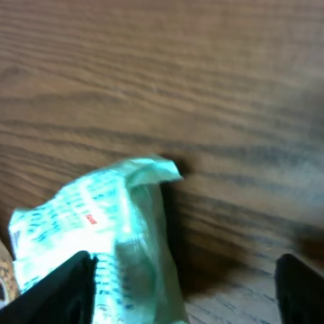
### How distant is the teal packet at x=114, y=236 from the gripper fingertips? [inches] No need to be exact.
Roughly 1 in.

